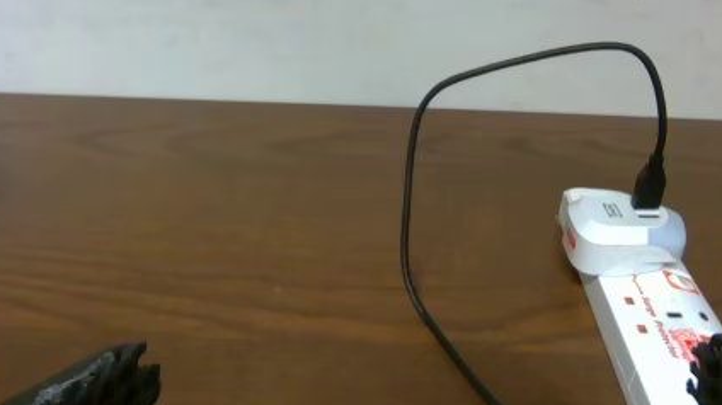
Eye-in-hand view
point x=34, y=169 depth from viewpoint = 50.4 cm.
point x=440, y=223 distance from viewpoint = 41.3 cm.
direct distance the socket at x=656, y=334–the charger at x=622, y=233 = 6.1 cm.
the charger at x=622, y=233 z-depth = 31.6 cm.
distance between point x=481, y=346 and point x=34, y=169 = 41.5 cm.
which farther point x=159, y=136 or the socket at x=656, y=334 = Point x=159, y=136.
